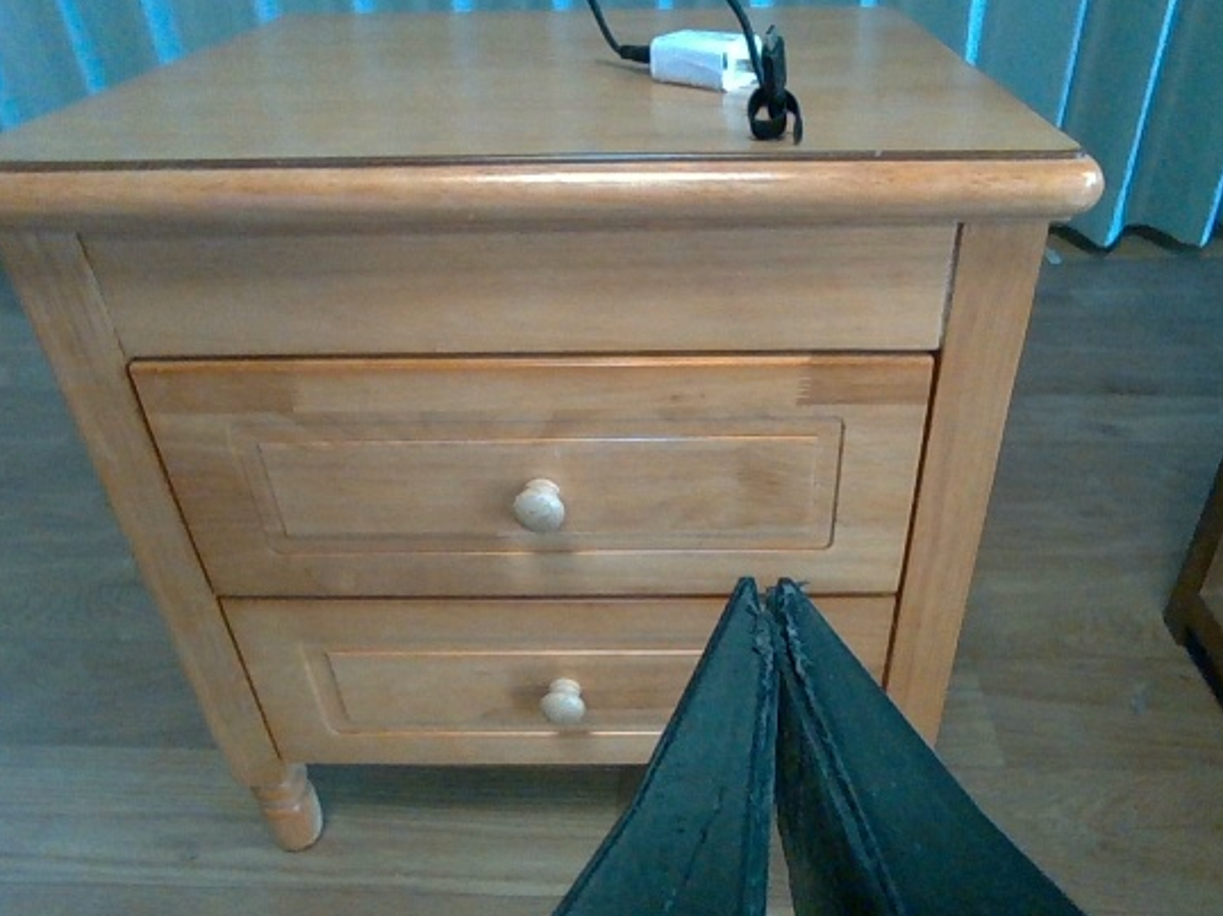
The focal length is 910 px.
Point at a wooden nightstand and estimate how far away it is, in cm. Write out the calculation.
Position in the image: (453, 339)
Opposite edges: (98, 467), (1028, 306)
Size in the image = √((1028 − 98)² + (467 − 306)²) = 944 px
Actual size ≈ 44.7 cm
Distance from the camera = focal length × actual size / size in the image = 910 × 44.7 / 944 = 43.1 cm
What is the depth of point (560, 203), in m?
0.358
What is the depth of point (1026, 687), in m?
0.751
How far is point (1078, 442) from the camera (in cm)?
104.9
